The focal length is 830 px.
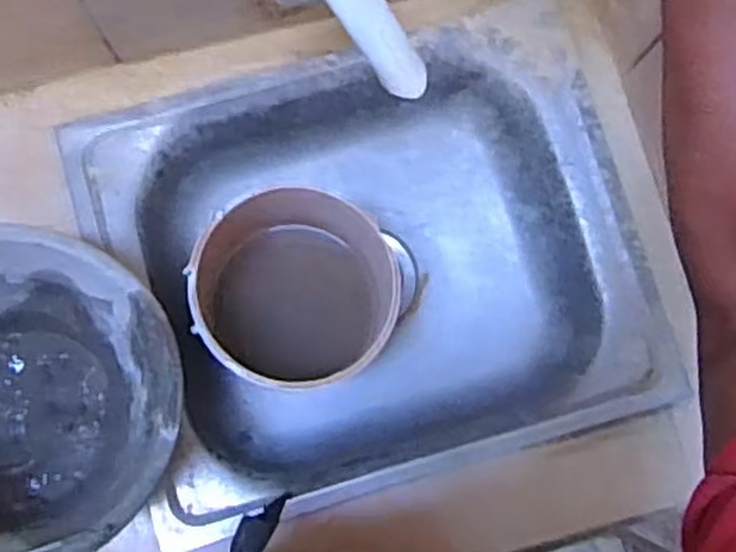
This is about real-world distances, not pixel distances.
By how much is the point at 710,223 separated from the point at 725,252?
16 millimetres

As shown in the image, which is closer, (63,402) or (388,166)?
(63,402)

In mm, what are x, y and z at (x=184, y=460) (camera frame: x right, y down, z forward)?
(-164, 165, 736)

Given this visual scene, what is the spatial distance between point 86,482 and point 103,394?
0.246 feet

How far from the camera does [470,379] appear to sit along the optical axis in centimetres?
87.7

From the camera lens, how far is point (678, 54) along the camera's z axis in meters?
0.396

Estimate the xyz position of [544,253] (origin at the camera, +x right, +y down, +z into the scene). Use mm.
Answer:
(183, -24, 863)

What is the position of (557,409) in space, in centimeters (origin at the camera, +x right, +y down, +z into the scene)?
(17.7, 12.5, 77.9)

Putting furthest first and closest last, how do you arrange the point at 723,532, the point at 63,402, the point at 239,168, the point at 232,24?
the point at 239,168
the point at 232,24
the point at 63,402
the point at 723,532

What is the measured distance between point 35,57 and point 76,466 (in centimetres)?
36.9

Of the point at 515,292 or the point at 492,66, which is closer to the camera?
the point at 492,66

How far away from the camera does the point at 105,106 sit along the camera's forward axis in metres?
0.768

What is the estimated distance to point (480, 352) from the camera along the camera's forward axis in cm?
88.4

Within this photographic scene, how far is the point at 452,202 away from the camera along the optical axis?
35.55 inches

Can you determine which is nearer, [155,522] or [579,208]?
[155,522]

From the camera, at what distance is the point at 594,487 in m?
0.755

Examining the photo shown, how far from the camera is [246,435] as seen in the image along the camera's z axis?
2.790 ft

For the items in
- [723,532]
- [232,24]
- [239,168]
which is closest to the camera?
[723,532]

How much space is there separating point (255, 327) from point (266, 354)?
0.031 metres

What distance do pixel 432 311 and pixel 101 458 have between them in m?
0.379

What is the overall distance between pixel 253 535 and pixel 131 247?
1.113ft

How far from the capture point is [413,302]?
0.898 metres

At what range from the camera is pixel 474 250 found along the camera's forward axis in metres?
0.899
